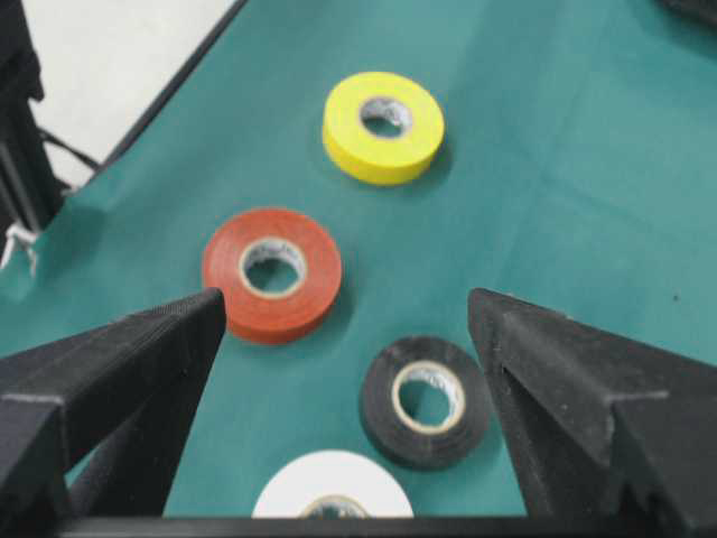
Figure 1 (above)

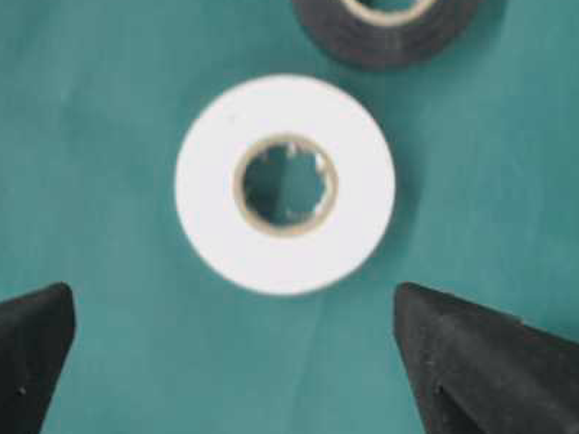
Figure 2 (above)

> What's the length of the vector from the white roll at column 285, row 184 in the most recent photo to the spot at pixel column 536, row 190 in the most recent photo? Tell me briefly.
Around 8.9 centimetres, point to point.
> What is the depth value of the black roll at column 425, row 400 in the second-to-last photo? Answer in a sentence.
It's 37.6 centimetres away.
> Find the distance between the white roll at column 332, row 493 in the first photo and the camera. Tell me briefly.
33.1 centimetres from the camera.
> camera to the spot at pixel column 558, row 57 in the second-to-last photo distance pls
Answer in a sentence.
Its depth is about 50.2 centimetres.
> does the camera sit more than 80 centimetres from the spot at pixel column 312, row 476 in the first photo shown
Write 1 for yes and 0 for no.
0
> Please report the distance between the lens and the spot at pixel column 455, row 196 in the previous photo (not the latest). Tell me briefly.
Close to 43.5 centimetres.
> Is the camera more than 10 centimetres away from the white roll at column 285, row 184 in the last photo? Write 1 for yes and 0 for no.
1
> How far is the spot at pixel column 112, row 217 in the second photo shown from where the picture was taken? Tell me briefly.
Somewhere near 33.7 centimetres.
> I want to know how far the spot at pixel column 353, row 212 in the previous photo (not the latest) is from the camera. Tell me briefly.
Roughly 42.0 centimetres.
